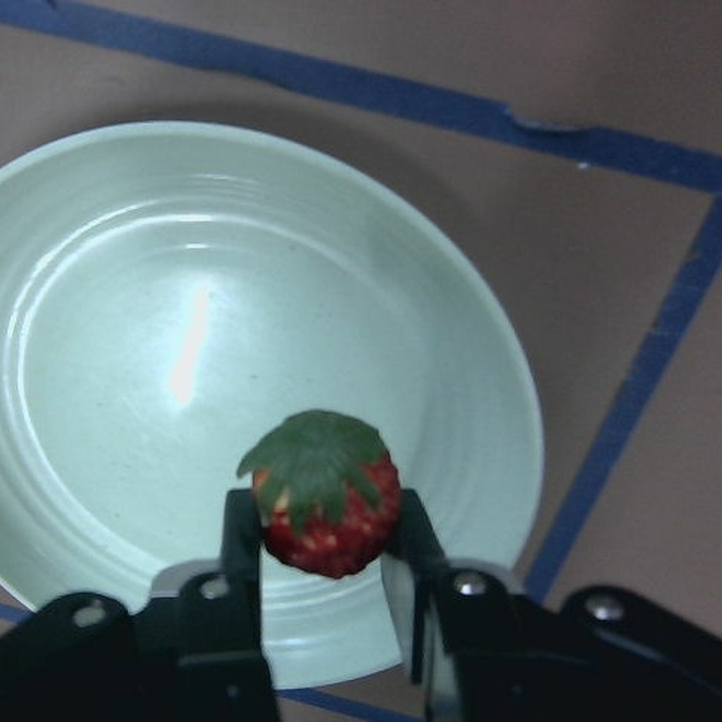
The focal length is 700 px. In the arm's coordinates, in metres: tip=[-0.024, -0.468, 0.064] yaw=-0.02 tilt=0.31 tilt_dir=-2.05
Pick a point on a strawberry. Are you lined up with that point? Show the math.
Strawberry: pixel (321, 494)
Going straight down, the gripper lands at: (344, 386)
Offset right in the image ≈ 0.001 m
Offset up in the image ≈ 0.028 m (measured in the arm's xy plane; from this camera angle, the point appears below the landing spot)
Image right, in the arm's axes = (cos(yaw), sin(yaw)) = (cos(-0.02), sin(-0.02)) = (1.000, -0.020)
Image up, in the arm's axes = (-sin(yaw), cos(yaw)) = (0.020, 1.000)
Move = offset right × image right + offset up × image up = 0.001 × (1.000, -0.020) + 0.028 × (0.020, 1.000) = (0.002, 0.028) m
New position = tip + move = (-0.024, -0.468) + (0.002, 0.028) = (-0.022, -0.440) m
Length of the move = √(0.002² + 0.028²) = 0.028 m
Lined up (within 0.02 m)? 0.028 ≥ 0.02, so no
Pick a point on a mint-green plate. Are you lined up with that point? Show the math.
Mint-green plate: pixel (113, 376)
Going straight down, the gripper lands at: (344, 386)
Offset right in the image ≈ -0.075 m
Offset up in the image ≈ -0.001 m
Image right, in the arm's axes = (cos(yaw), sin(yaw)) = (cos(-0.02), sin(-0.02)) = (1.000, -0.020)
Image up, in the arm's axes = (-sin(yaw), cos(yaw)) = (0.020, 1.000)
Move = offset right × image right + offset up × image up = -0.075 × (1.000, -0.020) + (-0.001) × (0.020, 1.000) = (-0.075, 0.001) m
New position = tip + move = (-0.024, -0.468) + (-0.075, 0.001) = (-0.099, -0.467) m
Length of the move = √((-0.075)² + 0.001²) = 0.075 m
Lined up (within 0.02 m)? 0.075 ≥ 0.02, so no
